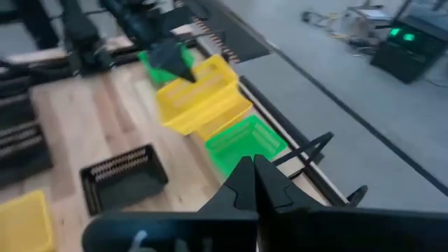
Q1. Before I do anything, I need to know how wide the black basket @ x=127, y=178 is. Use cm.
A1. Best guess: 11.0 cm.

